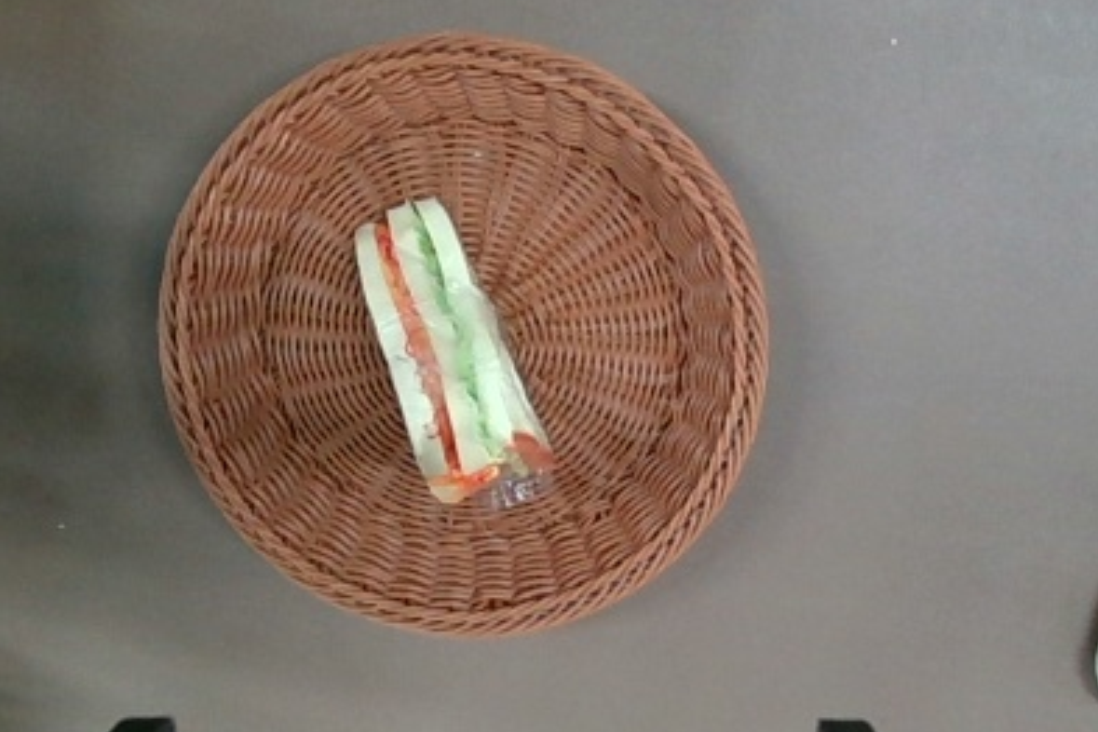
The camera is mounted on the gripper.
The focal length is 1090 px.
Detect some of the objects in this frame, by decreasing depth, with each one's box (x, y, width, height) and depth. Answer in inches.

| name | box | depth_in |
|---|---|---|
| brown wicker basket | [162, 34, 606, 603] | 21.5 |
| wrapped sandwich | [355, 198, 198, 308] | 18.8 |

